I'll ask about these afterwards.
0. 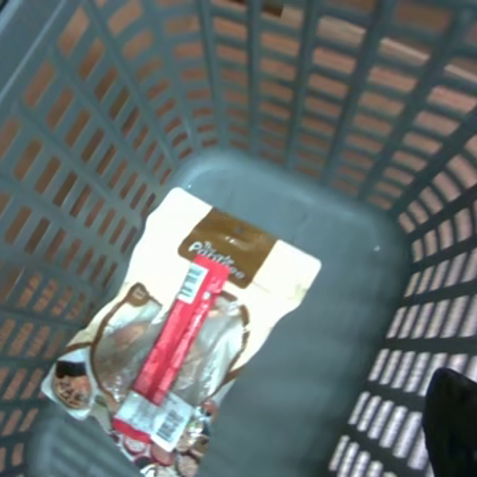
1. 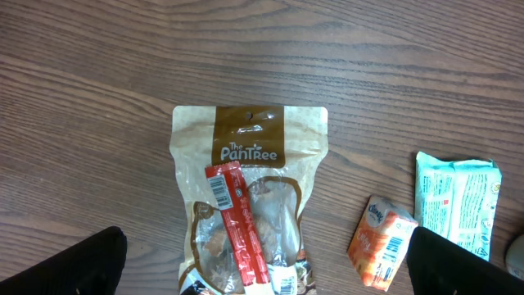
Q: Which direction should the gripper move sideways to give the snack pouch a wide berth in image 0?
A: Right.
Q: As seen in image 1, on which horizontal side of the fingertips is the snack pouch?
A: Right.
